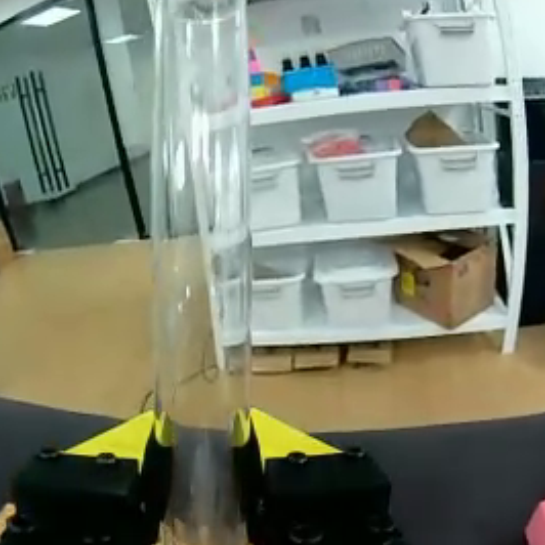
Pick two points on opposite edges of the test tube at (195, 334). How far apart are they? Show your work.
Physical size ~ 2.1 cm
Edges: (154, 335), (248, 333)
Size in the image = sqrt((248 - 154)**2 + (335 - 333)**2) = 94 px
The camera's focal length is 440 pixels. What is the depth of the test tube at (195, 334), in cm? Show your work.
Depth = focal length * physical size / size in the image = 440 * 2.1 / 94 = 9.8 cm
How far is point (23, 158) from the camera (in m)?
3.66
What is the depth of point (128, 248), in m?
3.54
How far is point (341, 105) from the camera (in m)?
1.25
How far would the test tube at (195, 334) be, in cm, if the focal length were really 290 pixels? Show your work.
Depth = focal length * physical size / size in the image = 290 * 2.1 / 94 = 6.5 cm
